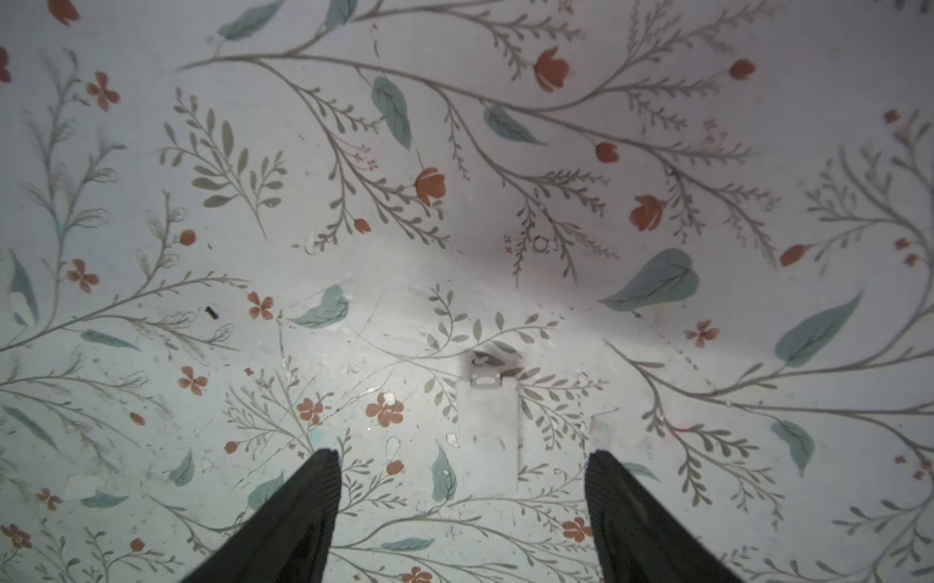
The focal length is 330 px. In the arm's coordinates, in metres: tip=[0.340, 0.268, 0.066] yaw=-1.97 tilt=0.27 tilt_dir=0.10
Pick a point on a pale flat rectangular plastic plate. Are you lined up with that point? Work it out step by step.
Pale flat rectangular plastic plate: at (488, 439)
Going straight down, the gripper lands at: (473, 387)
Gap right in the image ≈ 0.007 m
Gap up in the image ≈ -0.023 m
Image right, in the arm's axes = (cos(yaw), sin(yaw)) = (cos(-1.97), sin(-1.97)) = (-0.389, -0.921)
Image up, in the arm's axes = (-sin(yaw), cos(yaw)) = (0.921, -0.389)
Move = gap right × image right + gap up × image up = 0.007 × (-0.389, -0.921) + (-0.023) × (0.921, -0.389) = (-0.024, 0.002) m
New position = tip + move = (0.340, 0.268) + (-0.024, 0.002) = (0.316, 0.270) m
Distance to move = √((-0.024)² + 0.002²) = 0.024 m
Lined up (within 0.02 m)? 0.024 ≥ 0.02, so no
